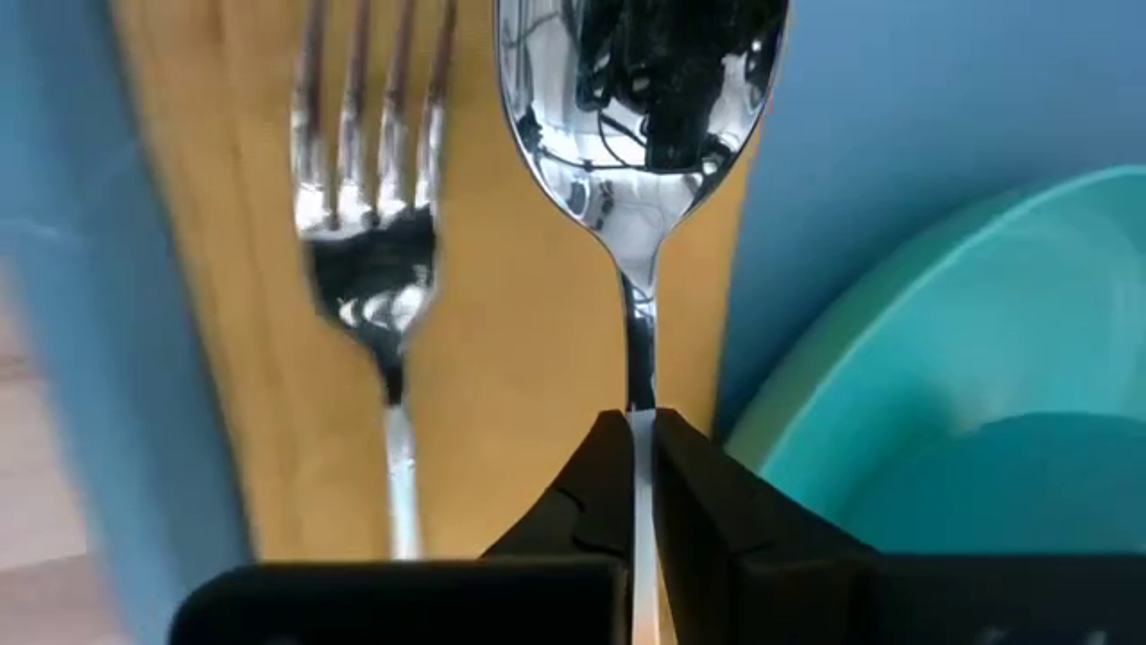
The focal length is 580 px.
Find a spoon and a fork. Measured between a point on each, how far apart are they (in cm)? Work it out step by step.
Spoon: pixel (634, 77), depth ≈ 9.0 cm
Fork: pixel (367, 240), depth ≈ 11.5 cm
Offset across the image ≈ 5.5 cm
Depth offset = 11.5 - 9.0 = 2.5 cm
Total distance = √(offset across the image² + depth offset²) = √(5.5² + 2.5²) = 6.0 cm
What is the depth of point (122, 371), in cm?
10.1
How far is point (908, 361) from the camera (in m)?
0.194
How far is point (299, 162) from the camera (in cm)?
10.4
